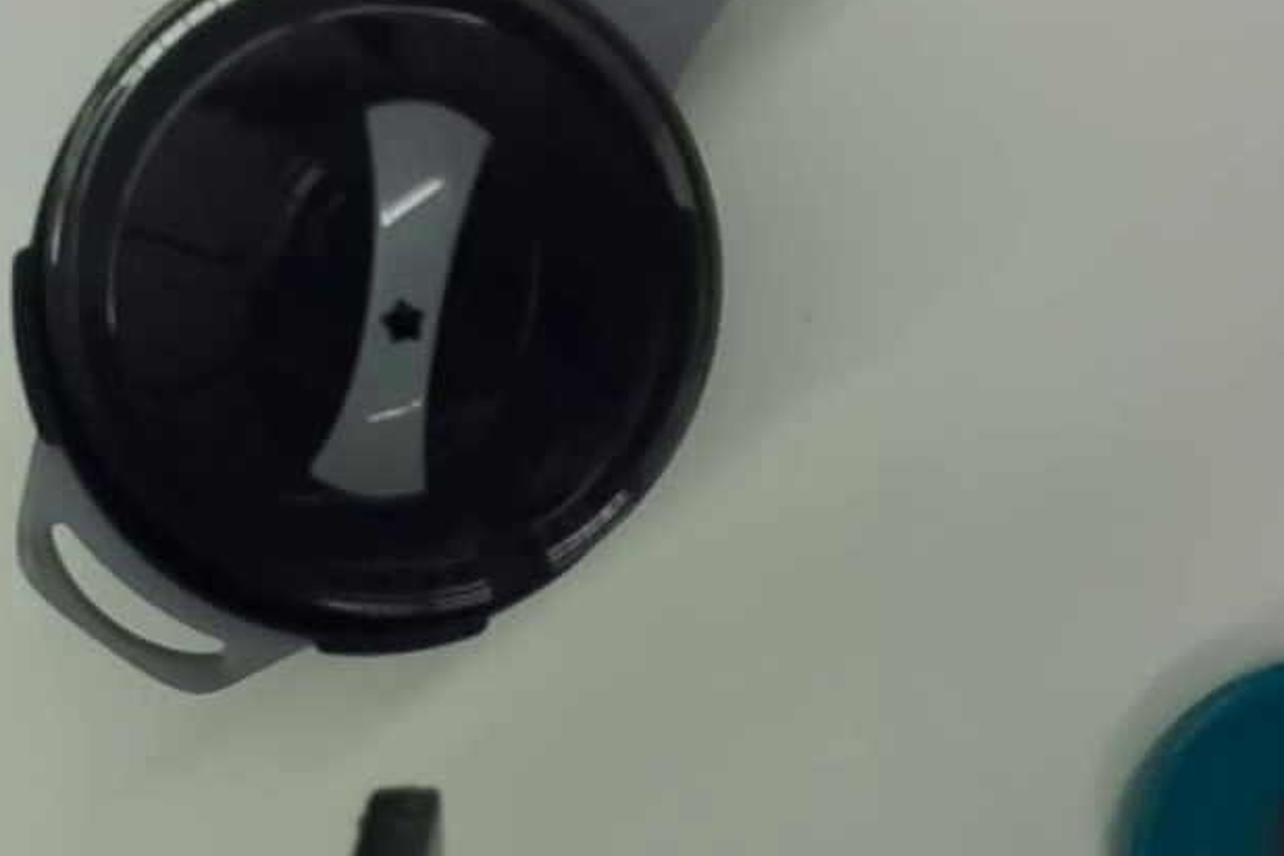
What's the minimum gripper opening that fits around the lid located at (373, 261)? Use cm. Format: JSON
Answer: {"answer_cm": 11.1}
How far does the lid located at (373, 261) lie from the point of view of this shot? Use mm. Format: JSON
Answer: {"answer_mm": 241}
